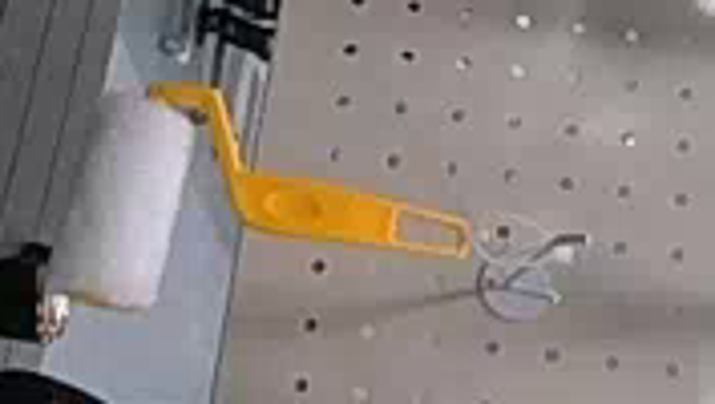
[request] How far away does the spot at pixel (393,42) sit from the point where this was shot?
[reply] Around 463 mm
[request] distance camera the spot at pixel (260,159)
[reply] Around 441 mm
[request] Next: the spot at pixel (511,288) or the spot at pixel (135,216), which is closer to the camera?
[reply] The spot at pixel (135,216)
